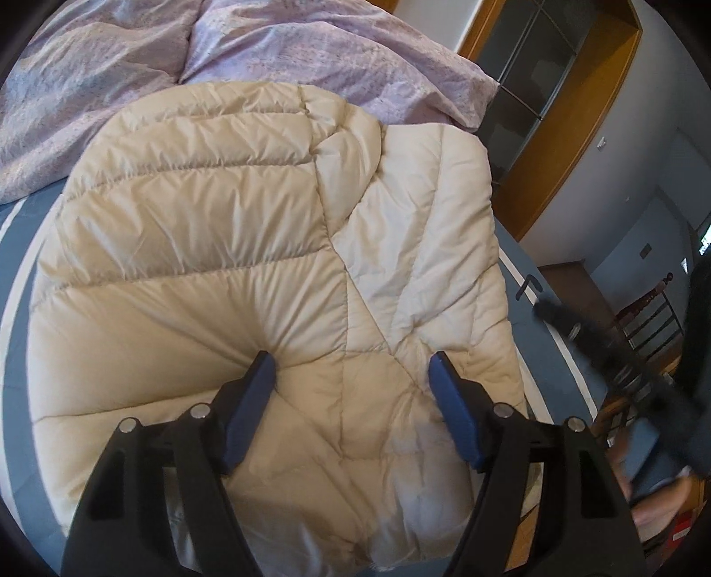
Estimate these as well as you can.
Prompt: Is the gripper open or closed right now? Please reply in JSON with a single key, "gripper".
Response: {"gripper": "open"}

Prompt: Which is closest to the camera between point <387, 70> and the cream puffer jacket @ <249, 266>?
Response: cream puffer jacket @ <249, 266>

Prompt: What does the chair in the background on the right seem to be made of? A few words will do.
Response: Dark brown wood

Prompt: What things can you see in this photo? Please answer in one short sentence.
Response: I can see a cream puffer jacket, a blue-and-white striped sheet, pale purple patterned bedding, gripper jaws, a wood-framed door and a wooden chair.

